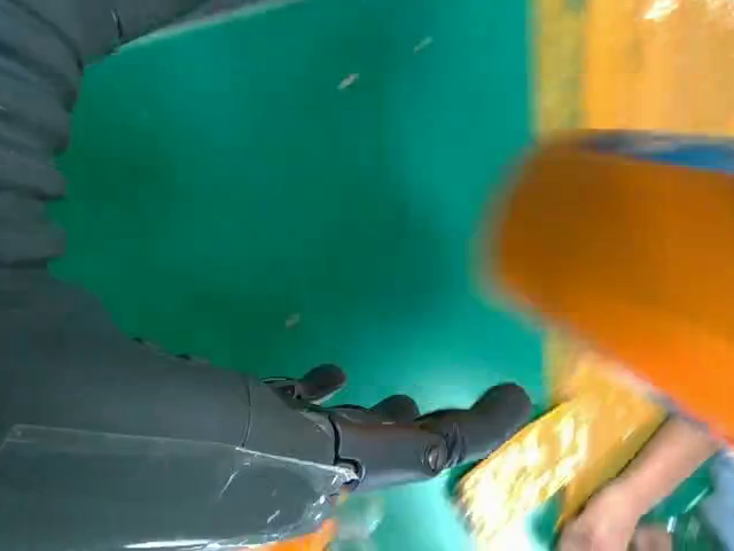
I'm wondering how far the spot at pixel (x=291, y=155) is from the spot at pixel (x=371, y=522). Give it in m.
0.282 meters
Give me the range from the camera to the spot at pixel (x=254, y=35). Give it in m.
0.189 meters
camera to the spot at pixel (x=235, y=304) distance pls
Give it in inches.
9.3 inches
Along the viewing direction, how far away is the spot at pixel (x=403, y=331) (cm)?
29.3 centimeters
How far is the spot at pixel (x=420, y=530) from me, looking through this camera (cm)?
40.4 centimeters
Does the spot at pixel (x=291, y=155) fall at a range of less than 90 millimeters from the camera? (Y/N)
N
